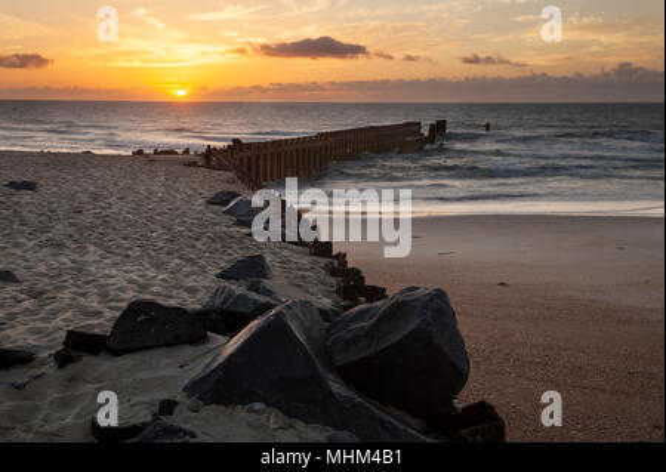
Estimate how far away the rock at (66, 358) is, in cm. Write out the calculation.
Opposite edges: (56, 366), (79, 355)
Real size ≈ 17.8 cm
Size in pixels = √((79 - 56)² + (366 - 355)²) = 25 px
Focal length ≈ 580 px
Distance = focal length · real size / size in pixels = 580 · 17.8 / 25 = 413.0 cm
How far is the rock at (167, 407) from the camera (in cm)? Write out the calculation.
Opposite edges: (158, 405), (178, 405)
Real size ≈ 11.3 cm
Size in pixels = 178 - 158 = 20 px
Distance = focal length · real size / size in pixels = 580 · 11.3 / 20 = 327.7 cm
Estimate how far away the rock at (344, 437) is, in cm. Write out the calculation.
Opposite edges: (325, 439), (359, 439)
Real size ≈ 18.5 cm
Size in pixels = 359 - 325 = 34 px
Distance = focal length · real size / size in pixels = 580 · 18.5 / 34 = 315.6 cm
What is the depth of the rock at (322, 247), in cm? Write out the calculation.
Opposite edges: (309, 248), (333, 249)
Real size ≈ 35.5 cm
Size in pixels = √((333 - 309)² + (249 - 248)²) = 24 px
Distance = focal length · real size / size in pixels = 580 · 35.5 / 24 = 857.9 cm
